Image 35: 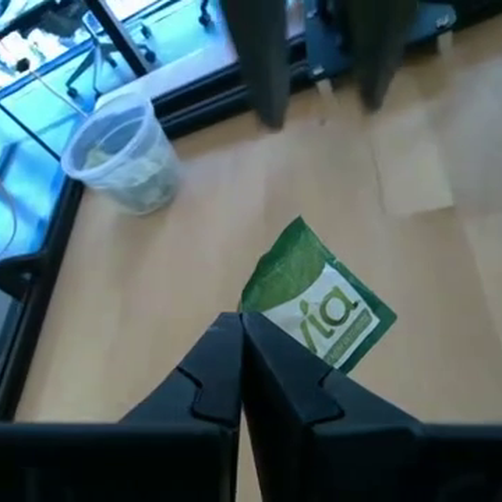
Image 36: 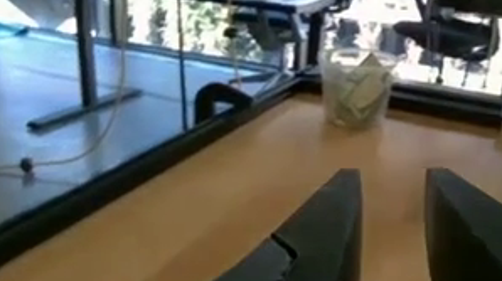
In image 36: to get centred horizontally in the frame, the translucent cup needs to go left.
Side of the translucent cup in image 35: left.
